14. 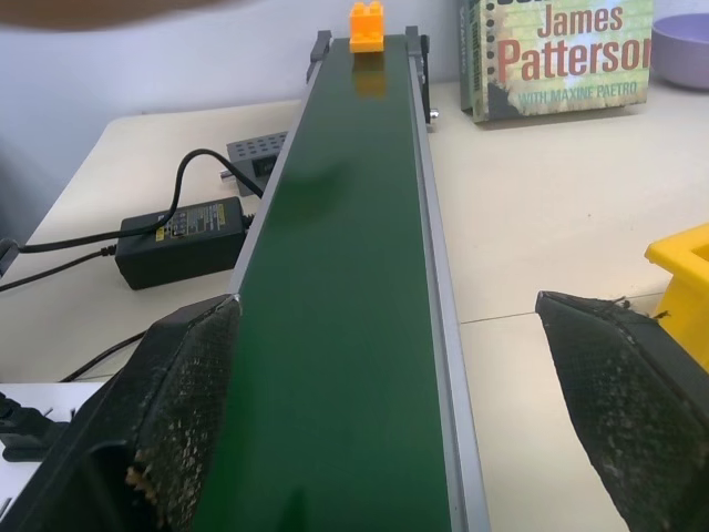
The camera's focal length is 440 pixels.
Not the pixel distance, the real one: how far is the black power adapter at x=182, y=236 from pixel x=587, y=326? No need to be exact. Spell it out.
Eleven inches.

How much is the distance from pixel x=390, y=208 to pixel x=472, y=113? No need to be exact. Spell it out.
Twelve inches.

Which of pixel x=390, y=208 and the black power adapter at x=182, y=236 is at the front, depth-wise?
Pixel x=390, y=208.

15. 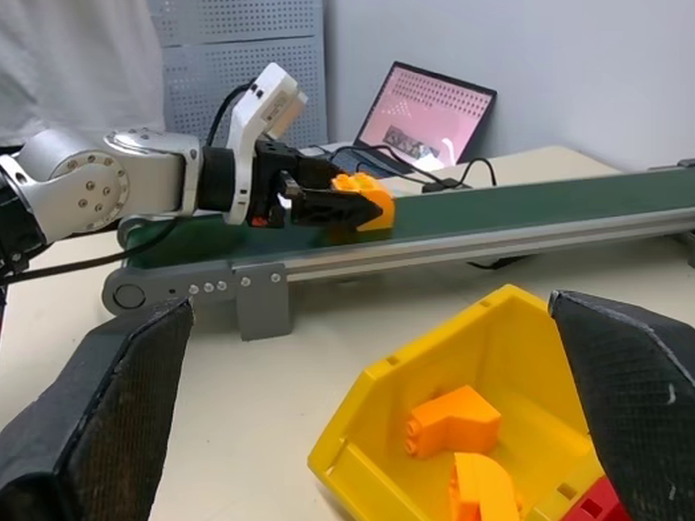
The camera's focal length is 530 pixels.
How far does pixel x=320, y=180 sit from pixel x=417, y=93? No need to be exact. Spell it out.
Thirty-two inches.

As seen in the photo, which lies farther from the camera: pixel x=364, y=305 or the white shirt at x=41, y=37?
The white shirt at x=41, y=37.

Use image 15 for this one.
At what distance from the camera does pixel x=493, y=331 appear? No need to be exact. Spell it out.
Fourteen inches.

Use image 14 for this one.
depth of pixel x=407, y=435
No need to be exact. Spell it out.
Five inches.

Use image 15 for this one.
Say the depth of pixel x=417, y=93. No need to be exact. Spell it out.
Forty-five inches.

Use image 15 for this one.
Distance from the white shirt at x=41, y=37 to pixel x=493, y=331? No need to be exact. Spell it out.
Thirty-four inches.

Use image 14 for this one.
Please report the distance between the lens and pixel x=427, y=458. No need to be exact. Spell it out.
Five inches.

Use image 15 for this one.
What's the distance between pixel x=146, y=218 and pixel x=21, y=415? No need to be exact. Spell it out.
Fifteen inches.

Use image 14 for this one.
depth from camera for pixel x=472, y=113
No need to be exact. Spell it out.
Nineteen inches.

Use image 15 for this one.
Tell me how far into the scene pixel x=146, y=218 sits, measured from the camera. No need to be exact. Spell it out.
Seventeen inches.

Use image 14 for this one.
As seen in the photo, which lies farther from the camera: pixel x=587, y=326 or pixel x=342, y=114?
Pixel x=342, y=114.

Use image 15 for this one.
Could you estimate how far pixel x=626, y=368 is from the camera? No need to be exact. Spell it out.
Three inches.

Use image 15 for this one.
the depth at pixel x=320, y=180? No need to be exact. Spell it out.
Seventeen inches.

